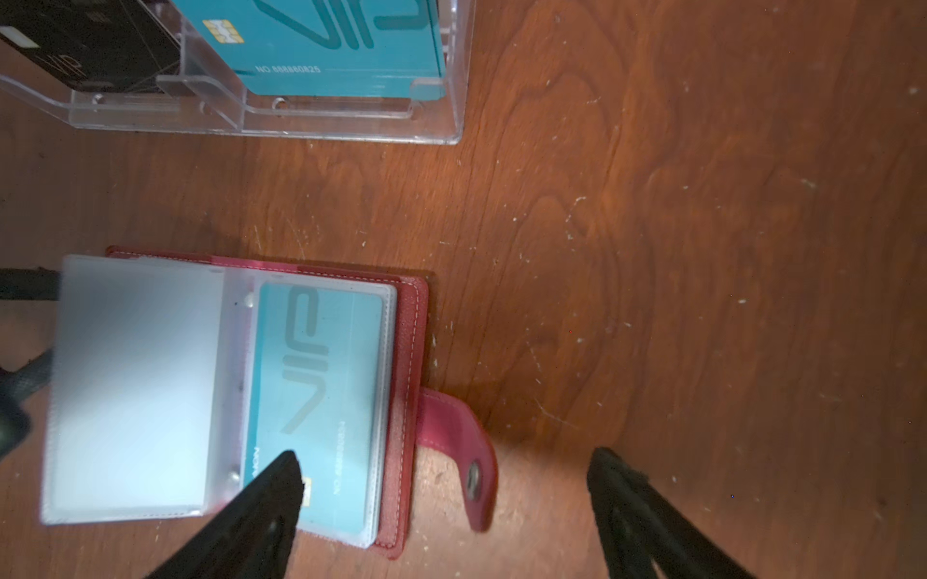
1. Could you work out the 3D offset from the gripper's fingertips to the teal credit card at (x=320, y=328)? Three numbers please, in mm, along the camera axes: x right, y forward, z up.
-49, 37, 33
